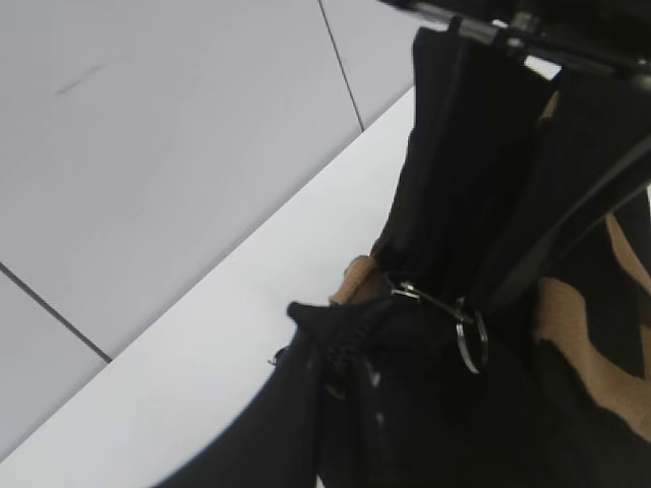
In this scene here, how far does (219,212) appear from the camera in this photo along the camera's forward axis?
21.34 inches

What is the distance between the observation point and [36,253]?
1.440 ft

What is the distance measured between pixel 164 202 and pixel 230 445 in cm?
45.2

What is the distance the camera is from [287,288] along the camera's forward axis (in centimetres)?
48.4

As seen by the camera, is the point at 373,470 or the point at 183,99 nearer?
the point at 373,470

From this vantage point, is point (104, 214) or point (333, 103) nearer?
point (104, 214)

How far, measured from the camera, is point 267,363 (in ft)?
1.42

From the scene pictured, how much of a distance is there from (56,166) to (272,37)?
0.775ft

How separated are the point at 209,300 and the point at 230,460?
1.510 feet

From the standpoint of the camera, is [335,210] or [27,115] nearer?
[27,115]

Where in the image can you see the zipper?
(463, 325)

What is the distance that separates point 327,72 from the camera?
566 mm

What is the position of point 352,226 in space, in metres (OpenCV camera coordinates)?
(0.025, -0.004, 0.507)

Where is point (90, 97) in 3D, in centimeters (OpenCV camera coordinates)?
(-19.4, -10.8, 41.1)

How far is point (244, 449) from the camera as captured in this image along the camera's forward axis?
0.230ft

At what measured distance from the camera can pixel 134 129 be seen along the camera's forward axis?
0.45 metres

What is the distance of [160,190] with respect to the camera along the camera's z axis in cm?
48.5

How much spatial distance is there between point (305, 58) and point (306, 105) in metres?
0.05
